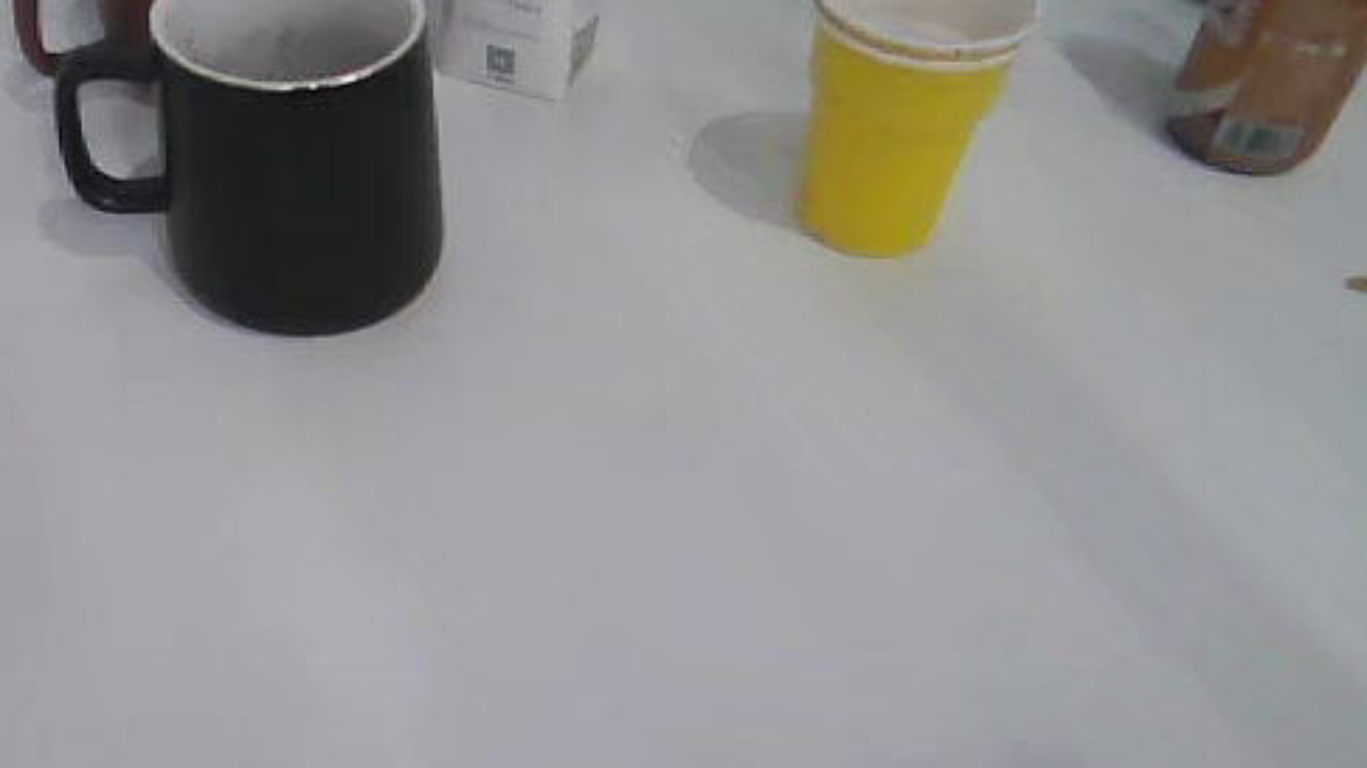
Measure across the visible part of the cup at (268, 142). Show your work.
True size ~ 11.7 cm
Edge pixels: (62, 156), (438, 132)
Size in pixels = sqrt((438 - 62)**2 + (156 - 132)**2) = 377 px
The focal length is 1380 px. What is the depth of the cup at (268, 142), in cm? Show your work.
Distance from the camera = focal length * true size / size in pixels = 1380 * 11.7 / 377 = 42.8 cm
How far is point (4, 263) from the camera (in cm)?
46.2
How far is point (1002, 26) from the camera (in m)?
0.427
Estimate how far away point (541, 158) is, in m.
0.513
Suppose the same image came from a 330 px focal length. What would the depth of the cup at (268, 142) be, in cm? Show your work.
Distance from the camera = focal length * true size / size in pixels = 330 * 11.7 / 377 = 10.2 cm
